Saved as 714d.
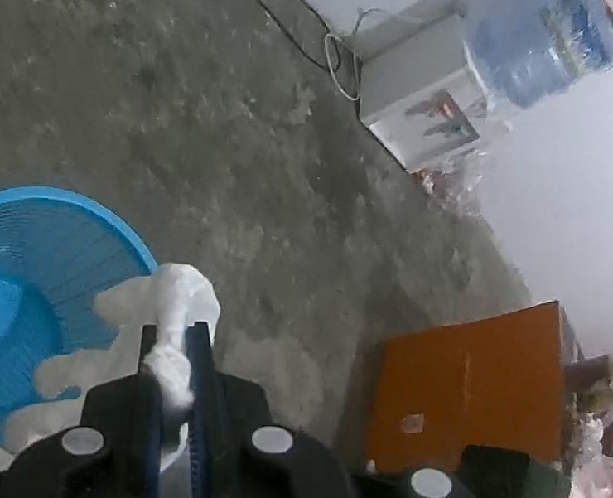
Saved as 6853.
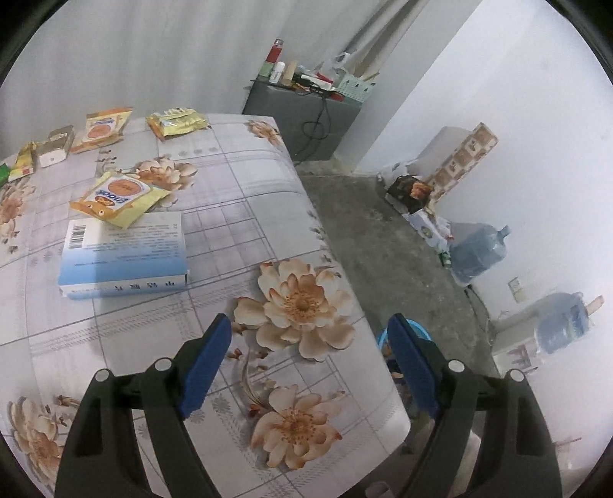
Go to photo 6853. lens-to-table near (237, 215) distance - 10.4 in
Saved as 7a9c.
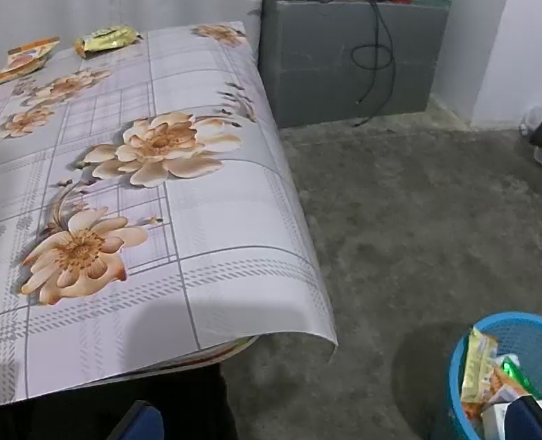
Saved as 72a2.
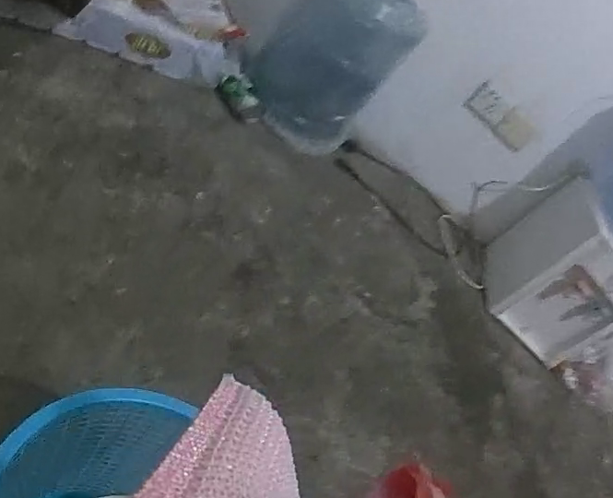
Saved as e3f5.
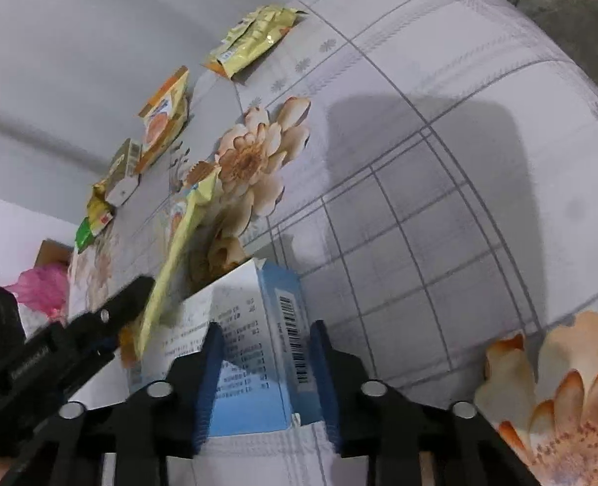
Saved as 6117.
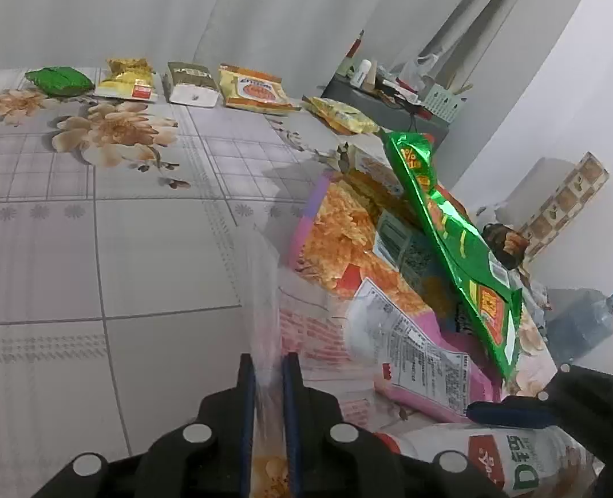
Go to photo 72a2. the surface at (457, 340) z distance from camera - 44.9 in
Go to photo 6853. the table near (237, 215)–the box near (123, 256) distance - 5.6 in
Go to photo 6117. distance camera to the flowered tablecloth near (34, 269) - 6.0 in
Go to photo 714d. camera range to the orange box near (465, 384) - 38.2 in
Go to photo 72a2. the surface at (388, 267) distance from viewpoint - 44.8 in
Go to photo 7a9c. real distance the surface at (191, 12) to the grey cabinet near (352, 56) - 18.9 in
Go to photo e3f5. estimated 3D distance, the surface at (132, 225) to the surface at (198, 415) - 7.9 in
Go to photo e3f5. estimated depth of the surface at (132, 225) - 8.8 in
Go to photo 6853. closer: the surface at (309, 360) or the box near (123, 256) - the box near (123, 256)
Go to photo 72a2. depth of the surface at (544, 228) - 50.4 in
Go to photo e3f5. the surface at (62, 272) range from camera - 37.9 in
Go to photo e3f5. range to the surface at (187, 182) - 7.0 in
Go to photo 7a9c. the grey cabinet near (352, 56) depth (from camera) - 46.1 in
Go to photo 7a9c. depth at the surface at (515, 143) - 50.9 in
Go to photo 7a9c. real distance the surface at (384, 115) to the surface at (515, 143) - 18.6 in
